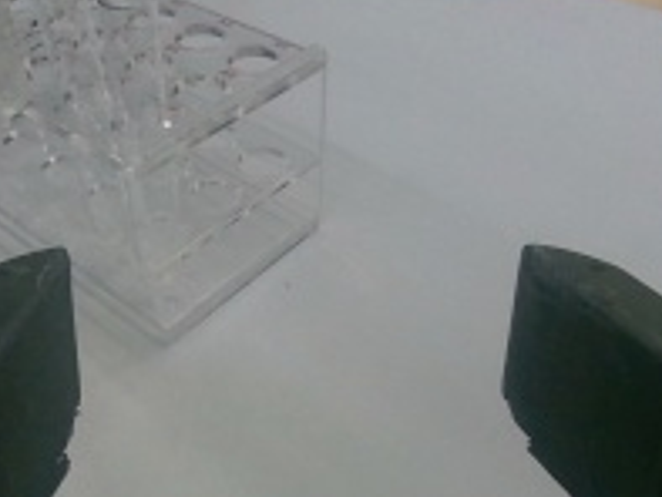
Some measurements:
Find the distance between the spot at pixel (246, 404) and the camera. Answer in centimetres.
The camera is 21.9 cm from the spot at pixel (246, 404).
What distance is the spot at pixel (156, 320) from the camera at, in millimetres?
Roughly 237 mm from the viewpoint.
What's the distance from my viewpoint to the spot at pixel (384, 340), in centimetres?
24.1 cm or so.
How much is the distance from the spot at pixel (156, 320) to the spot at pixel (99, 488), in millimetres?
It's about 61 mm.
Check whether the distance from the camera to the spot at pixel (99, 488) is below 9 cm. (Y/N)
N
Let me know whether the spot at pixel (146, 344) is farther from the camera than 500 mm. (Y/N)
N
